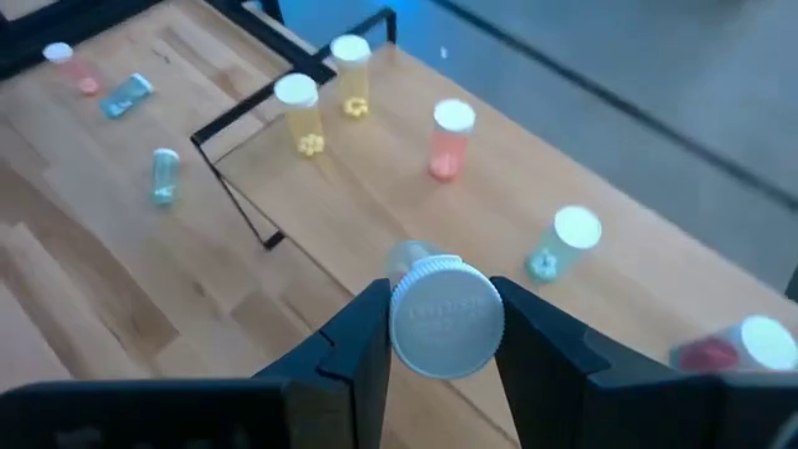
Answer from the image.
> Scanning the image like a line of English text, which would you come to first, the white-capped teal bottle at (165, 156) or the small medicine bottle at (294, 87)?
The white-capped teal bottle
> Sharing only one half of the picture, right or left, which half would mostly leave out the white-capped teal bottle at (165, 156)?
Right
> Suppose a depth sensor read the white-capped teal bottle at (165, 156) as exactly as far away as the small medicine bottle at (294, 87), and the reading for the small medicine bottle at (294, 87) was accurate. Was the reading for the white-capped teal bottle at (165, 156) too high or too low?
Too low
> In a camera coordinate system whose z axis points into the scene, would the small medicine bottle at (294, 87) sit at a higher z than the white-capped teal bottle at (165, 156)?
No
